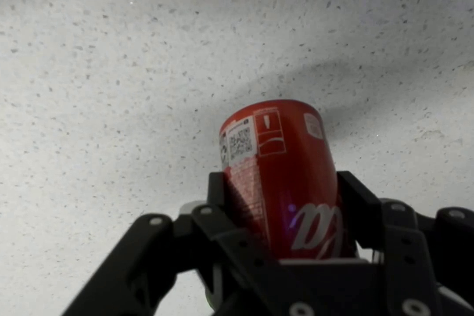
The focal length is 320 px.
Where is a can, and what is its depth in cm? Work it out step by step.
Position in the image: (288, 162)
Edge pixels: (227, 187), (337, 175)
Apparent size = √((337 - 227)² + (187 - 175)²) = 111 px
Real size ≈ 5.1 cm
Distance from the camera = focal length × real size / apparent size = 320 × 5.1 / 111 = 14.7 cm
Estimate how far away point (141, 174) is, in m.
0.244
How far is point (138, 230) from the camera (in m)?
0.111
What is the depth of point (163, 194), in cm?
26.3
